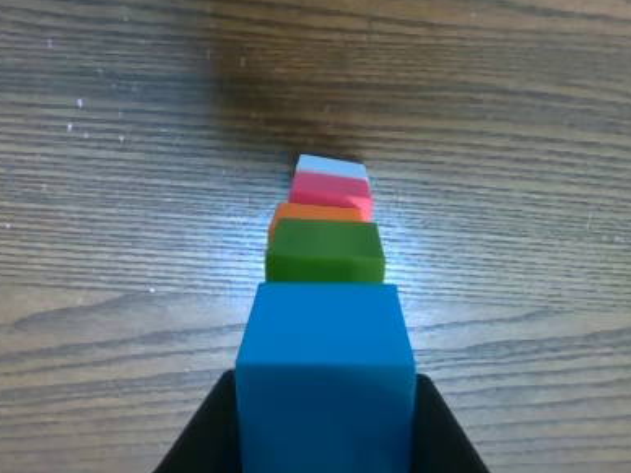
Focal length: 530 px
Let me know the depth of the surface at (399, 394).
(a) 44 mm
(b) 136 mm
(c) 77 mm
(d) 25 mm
(c) 77 mm

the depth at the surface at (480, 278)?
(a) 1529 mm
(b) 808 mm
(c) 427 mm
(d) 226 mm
(d) 226 mm

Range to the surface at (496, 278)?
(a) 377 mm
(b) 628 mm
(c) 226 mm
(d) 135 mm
(c) 226 mm

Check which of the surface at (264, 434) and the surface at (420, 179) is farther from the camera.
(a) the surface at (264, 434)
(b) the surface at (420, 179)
(b) the surface at (420, 179)

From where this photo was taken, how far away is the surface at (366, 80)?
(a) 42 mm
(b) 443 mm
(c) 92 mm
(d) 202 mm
(d) 202 mm

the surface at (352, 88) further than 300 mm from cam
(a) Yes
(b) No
(b) No

